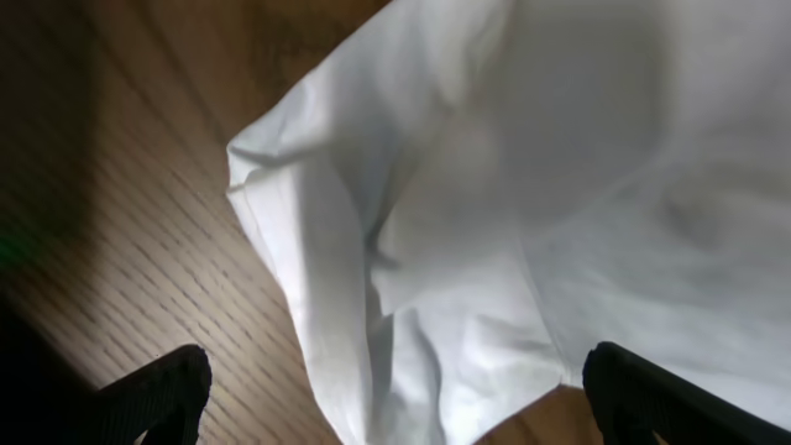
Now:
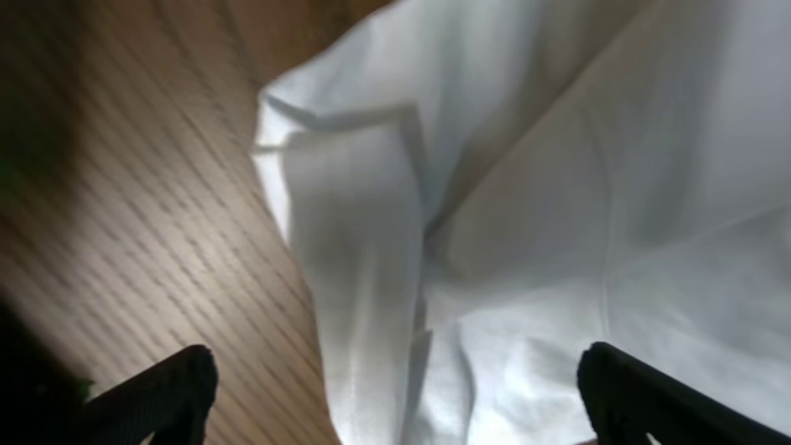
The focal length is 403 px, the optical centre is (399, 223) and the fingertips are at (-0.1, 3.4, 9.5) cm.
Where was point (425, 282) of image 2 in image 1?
[373, 277]
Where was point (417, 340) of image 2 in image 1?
[376, 328]
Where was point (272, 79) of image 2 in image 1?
[235, 135]
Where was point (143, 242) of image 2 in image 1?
[151, 276]
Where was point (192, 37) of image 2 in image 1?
[171, 112]
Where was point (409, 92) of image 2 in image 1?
[338, 129]
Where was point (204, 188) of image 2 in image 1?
[194, 226]
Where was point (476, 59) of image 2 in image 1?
[388, 97]
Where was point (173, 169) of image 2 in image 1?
[169, 215]
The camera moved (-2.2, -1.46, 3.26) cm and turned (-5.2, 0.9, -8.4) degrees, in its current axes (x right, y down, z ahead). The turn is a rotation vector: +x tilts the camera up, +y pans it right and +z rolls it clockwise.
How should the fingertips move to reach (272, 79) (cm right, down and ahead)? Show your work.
In image 1: (235, 135)
Lens distortion: small
With the camera's turn undone = (235, 135) rotated by (5.2, -0.9, 8.4) degrees = (241, 71)
Disparity in x = 241 − 272 = -31 px
Pixels from centre = 241 − 399 = -158 px
Depth = (focal length × move right − pixels from centre × move ahead) / disparity = (403 × (-2.2) − (-158) × 3.26) / (-31) = (-886.6 − (-515.08)) / (-31) = -371.52 / (-31) = 12.0 cm
Right of the camera = (x − centre x) × depth / focal length = (272 − 399) × 12.0 / 403 = -3.8 cm
Down from the camera = (y − centre y) × depth / focal length = (79 − 223) × 12.0 / 403 = -4.3 cm
Offset = (right, down, depth) − fingertips = (-3.8, -4.3, 12.0) − (-0.1, 3.4, 9.5) = (-3.7, -7.7, 2.5) cm
Between the fingers? no
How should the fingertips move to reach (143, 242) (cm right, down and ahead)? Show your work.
In image 1: (151, 276)
Lens distortion: small
With the camera's turn undone = (151, 276) rotated by (5.2, -0.9, 8.4) degrees = (141, 202)
Disparity in y = 202 − 242 = -40 px
Pixels from centre = 202 − 223 = -21 px
Depth = (focal length × move down − pixels from centre × move ahead) / disparity = (403 × (-1.46) − (-21) × 3.26) / (-40) = (-588.38 − (-68.46)) / (-40) = -519.92 / (-40) = 13.0 cm
Right of the camera = (x − centre x) × depth / focal length = (143 − 399) × 13.0 / 403 = -8.3 cm
Down from the camera = (y − centre y) × depth / focal length = (242 − 223) × 13.0 / 403 = 0.6 cm
Offset = (right, down, depth) − fingertips = (-8.3, 0.6, 13.0) − (-0.1, 3.4, 9.5) = (-8.2, -2.8, 3.5) cm
Between the fingers? no
